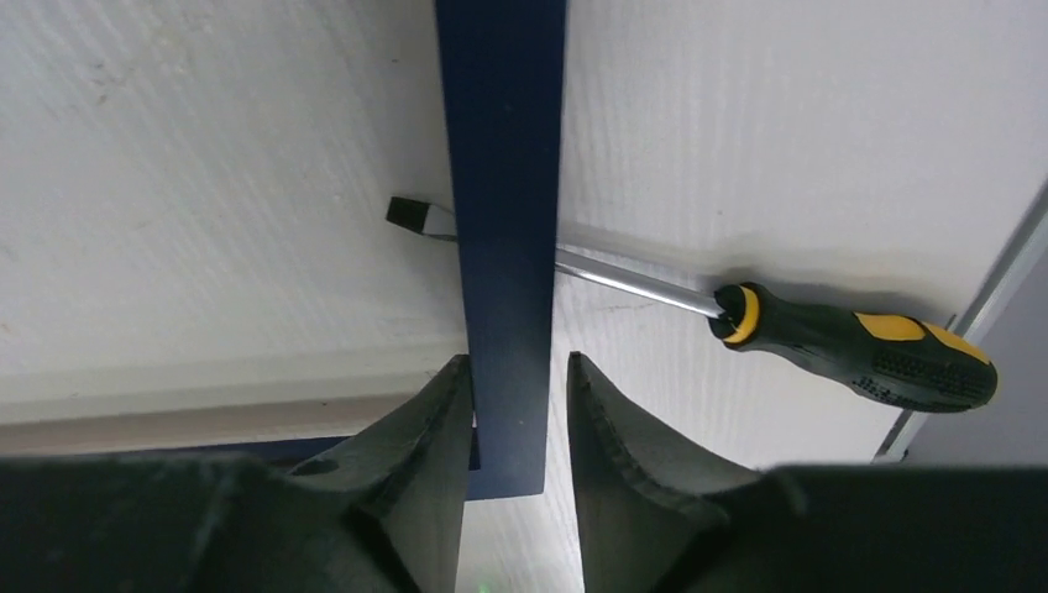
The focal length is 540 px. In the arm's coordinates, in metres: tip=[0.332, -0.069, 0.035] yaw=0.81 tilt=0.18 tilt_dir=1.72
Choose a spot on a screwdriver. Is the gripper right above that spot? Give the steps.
Screwdriver: pixel (892, 357)
Spot straight below the gripper: (520, 365)
Gap right in the picture ≈ 0.111 m
Gap up in the picture ≈ -0.005 m
Picture right, in the arm's axes = (cos(yaw), sin(yaw)) = (cos(0.81), sin(0.81)) = (0.689, 0.724)
Picture up, in the arm's axes = (-sin(yaw), cos(yaw)) = (-0.724, 0.689)
Move = gap right · picture right + gap up · picture up = 0.111 · (0.689, 0.724) + (-0.005) · (-0.724, 0.689) = (0.080, 0.077) m
New position = tip + move = (0.332, -0.069) + (0.080, 0.077) = (0.412, 0.008) m
Length of the move = √(0.080² + 0.077²) = 0.111 m
Lined up (within 0.02 m)? 0.111 ≥ 0.02, so no
